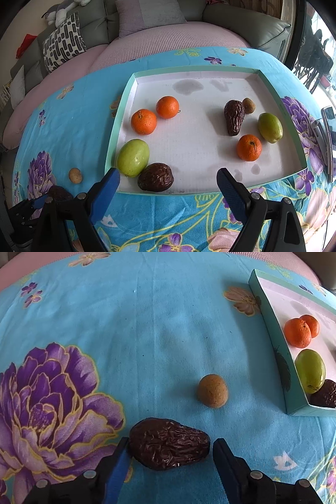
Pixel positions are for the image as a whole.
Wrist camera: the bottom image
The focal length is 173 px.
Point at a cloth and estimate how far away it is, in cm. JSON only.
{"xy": [112, 324], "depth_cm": 16.8}
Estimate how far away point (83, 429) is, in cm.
12.5
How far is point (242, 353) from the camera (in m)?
0.163
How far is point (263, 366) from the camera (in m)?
0.160
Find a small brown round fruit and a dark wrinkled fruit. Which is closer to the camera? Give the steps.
Small brown round fruit: at (212, 391), depth ≈ 12.6 cm
Dark wrinkled fruit: at (165, 447), depth ≈ 10.2 cm
Comparison: 10.2 < 12.6
Closer: dark wrinkled fruit
